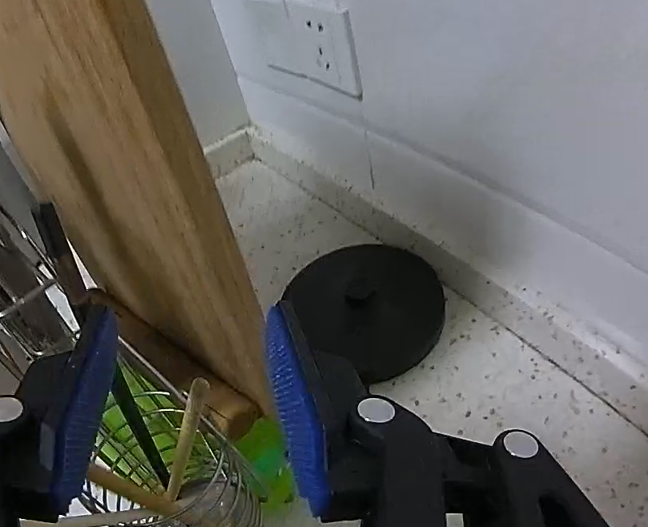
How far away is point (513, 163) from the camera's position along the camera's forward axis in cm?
34.7

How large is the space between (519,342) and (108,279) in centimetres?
35.7

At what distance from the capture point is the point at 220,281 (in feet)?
0.73

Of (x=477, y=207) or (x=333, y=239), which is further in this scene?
(x=333, y=239)

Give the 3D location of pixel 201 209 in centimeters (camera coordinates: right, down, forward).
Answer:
(-5.0, -2.2, 19.6)

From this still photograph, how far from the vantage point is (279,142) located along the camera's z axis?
649mm

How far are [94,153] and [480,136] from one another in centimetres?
27.6

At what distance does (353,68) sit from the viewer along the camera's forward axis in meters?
0.42

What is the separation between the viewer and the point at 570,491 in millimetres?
70

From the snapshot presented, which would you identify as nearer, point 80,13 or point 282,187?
point 80,13

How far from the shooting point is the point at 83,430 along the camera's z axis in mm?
80

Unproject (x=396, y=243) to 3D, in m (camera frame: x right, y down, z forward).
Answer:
(0.076, -0.020, 0.520)

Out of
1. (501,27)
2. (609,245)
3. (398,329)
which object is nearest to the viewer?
(501,27)

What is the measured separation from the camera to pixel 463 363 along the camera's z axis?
0.42 metres

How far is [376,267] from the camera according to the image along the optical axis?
1.621 feet

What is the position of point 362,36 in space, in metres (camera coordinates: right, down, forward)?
(0.040, -0.191, 0.394)

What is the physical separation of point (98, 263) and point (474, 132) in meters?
0.31

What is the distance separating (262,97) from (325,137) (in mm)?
129

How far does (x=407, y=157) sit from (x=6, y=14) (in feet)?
1.16

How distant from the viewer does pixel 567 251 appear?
1.136 feet

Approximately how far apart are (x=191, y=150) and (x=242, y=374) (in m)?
0.15

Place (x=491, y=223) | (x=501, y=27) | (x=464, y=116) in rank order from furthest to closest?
1. (x=491, y=223)
2. (x=464, y=116)
3. (x=501, y=27)

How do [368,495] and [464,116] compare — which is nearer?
[368,495]
